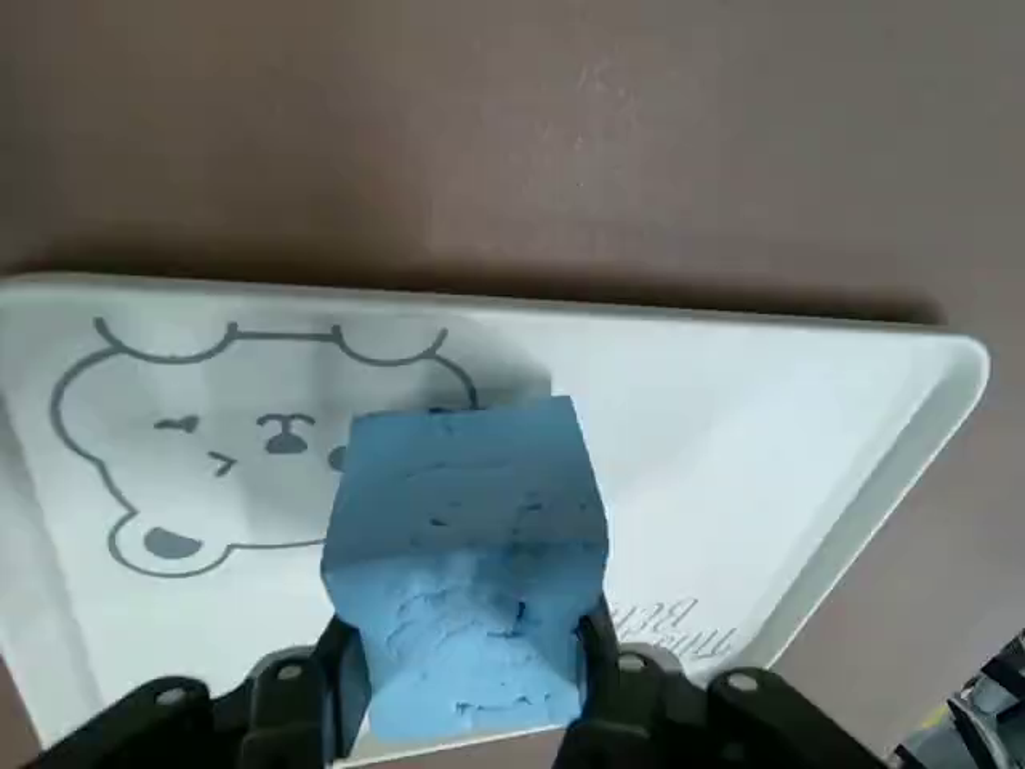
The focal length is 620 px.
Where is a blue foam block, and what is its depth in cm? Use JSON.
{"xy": [468, 545], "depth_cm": 12.2}
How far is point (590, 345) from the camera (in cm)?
17.3
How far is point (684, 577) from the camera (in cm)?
26.0
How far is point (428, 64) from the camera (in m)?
0.12
